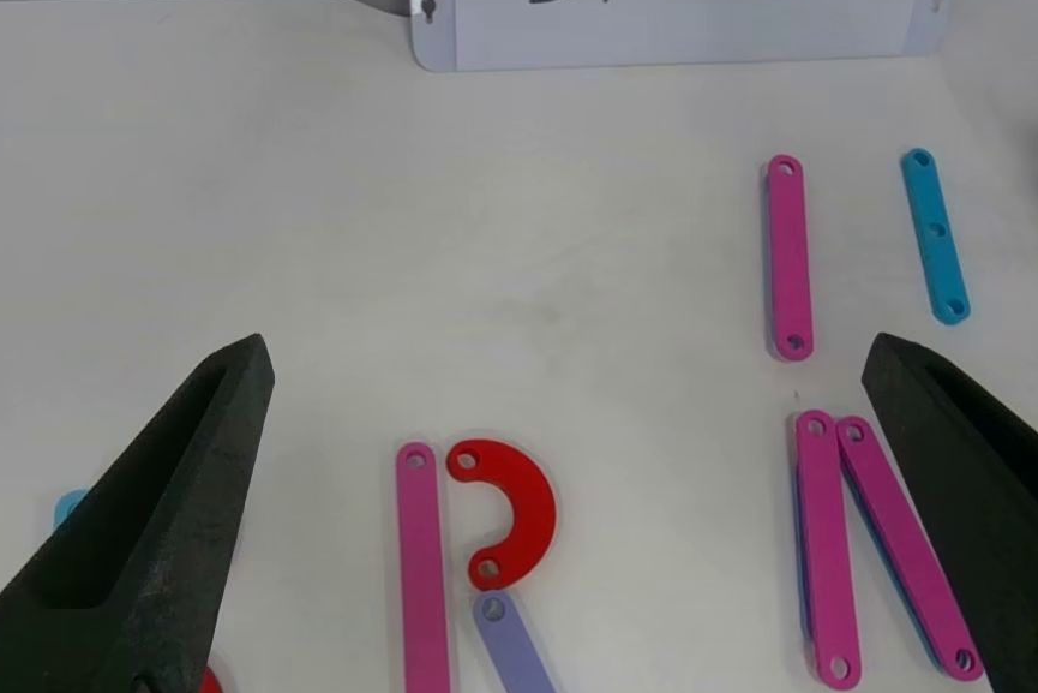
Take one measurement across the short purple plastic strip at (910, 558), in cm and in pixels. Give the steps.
True size: about 13.0 cm
Edge pixels: (843, 418), (969, 680)
Size in pixels = sqrt((969 - 843)^2 + (680 - 418)^2) = 291 px
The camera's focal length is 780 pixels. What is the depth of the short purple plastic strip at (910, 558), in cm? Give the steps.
Depth = focal length * true size / size in pixels = 780 * 13.0 / 291 = 34.8 cm
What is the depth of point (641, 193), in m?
0.44
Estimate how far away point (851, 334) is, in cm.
42.1
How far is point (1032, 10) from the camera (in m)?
0.56
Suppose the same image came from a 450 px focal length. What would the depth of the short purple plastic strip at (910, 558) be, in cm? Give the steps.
Depth = focal length * true size / size in pixels = 450 * 13.0 / 291 = 20.1 cm
